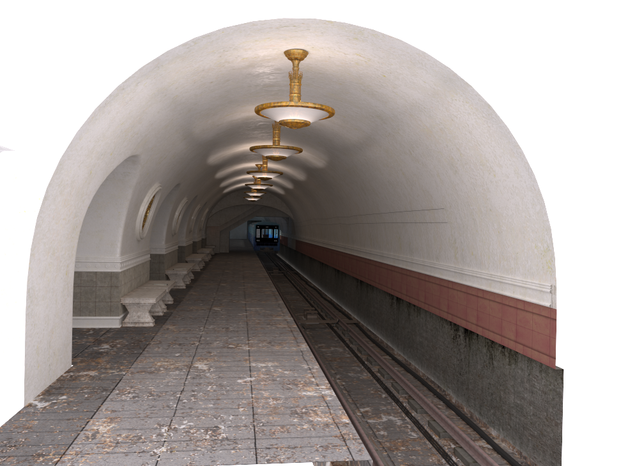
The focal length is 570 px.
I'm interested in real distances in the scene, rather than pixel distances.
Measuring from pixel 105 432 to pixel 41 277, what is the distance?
194 centimetres

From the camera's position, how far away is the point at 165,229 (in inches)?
625

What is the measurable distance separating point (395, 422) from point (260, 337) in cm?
252

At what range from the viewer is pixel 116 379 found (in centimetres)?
666

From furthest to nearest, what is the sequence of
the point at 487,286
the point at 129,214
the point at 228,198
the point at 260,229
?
the point at 260,229 → the point at 228,198 → the point at 129,214 → the point at 487,286

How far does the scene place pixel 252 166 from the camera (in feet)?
68.9

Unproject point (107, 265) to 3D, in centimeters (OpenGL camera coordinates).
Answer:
(-353, -57, -989)

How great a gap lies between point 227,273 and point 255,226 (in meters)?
25.9

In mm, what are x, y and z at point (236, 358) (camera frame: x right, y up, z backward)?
(-1023, -1720, -7810)

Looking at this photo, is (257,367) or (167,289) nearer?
(257,367)

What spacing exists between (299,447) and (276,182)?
2238 centimetres

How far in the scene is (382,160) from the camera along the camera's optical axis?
1105 cm

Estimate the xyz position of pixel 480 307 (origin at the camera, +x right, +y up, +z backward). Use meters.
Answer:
(2.50, -1.09, -8.32)

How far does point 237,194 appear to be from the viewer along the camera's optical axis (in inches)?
1357

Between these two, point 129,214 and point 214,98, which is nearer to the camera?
point 214,98

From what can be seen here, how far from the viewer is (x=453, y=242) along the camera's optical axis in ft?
30.5

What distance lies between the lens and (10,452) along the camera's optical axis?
4.52m

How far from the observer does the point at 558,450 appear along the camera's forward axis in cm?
641

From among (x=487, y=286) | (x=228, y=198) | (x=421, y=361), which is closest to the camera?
(x=487, y=286)

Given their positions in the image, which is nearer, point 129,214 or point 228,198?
point 129,214

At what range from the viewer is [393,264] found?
42.4 ft

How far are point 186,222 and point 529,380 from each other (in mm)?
16674

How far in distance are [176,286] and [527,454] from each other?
11124mm
